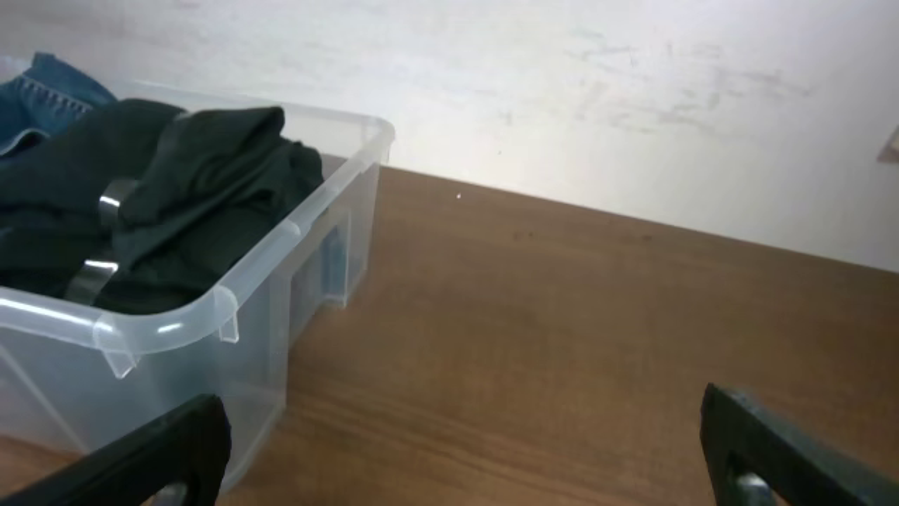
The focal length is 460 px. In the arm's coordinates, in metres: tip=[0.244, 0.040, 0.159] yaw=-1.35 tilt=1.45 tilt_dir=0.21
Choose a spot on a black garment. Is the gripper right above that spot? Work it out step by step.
Black garment: at (226, 176)
Going straight down, the gripper lands: below the image
Gap right in the image: about -0.115 m
Gap up in the image: about 0.160 m
Image right, in the arm's axes = (cos(yaw), sin(yaw)) = (cos(-1.35), sin(-1.35)) = (0.219, -0.976)
Image up, in the arm's axes = (-sin(yaw), cos(yaw)) = (0.976, 0.219)
Move = gap right * image right + gap up * image up = -0.115 * (0.219, -0.976) + 0.160 * (0.976, 0.219) = (0.131, 0.147) m
Target = tip + move = (0.244, 0.040) + (0.131, 0.147) = (0.375, 0.187) m
Length of the move = sqrt(0.131^2 + 0.147^2) = 0.197 m
Lined up (within 0.02 m)? 0.197 >= 0.02, so no
